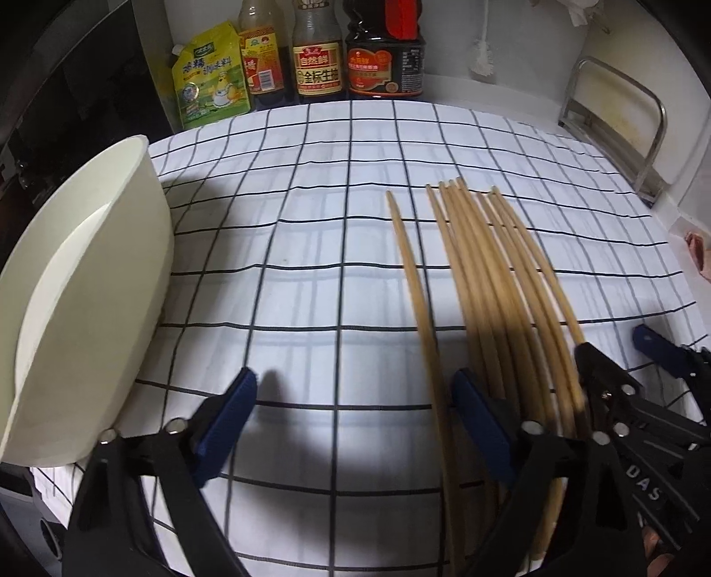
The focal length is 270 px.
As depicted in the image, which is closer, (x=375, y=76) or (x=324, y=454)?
(x=324, y=454)

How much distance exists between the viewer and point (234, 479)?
95 mm

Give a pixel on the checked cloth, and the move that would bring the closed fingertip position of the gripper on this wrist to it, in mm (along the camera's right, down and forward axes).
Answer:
(311,249), offset (-26, -65, 33)

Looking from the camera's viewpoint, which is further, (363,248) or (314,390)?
(363,248)

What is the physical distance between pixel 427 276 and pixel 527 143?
0.803 feet

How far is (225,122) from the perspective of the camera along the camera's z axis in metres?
0.250

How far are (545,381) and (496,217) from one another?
0.390ft

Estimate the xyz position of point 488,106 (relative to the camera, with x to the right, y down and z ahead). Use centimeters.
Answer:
(21.8, -31.3, 32.3)

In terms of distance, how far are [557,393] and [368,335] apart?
0.356 feet

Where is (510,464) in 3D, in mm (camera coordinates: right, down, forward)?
(44, 48, 58)

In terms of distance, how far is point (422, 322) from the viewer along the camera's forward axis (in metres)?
0.134

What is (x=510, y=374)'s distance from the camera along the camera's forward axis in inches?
4.56

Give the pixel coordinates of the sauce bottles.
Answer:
[338,58]

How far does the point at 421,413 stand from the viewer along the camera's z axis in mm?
112

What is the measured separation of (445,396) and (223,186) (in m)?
0.236

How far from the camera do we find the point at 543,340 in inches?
4.87

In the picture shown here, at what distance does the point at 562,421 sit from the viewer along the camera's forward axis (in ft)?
0.327

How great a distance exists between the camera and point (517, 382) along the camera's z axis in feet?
0.377

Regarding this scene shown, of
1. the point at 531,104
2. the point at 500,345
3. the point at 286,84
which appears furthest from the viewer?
the point at 531,104
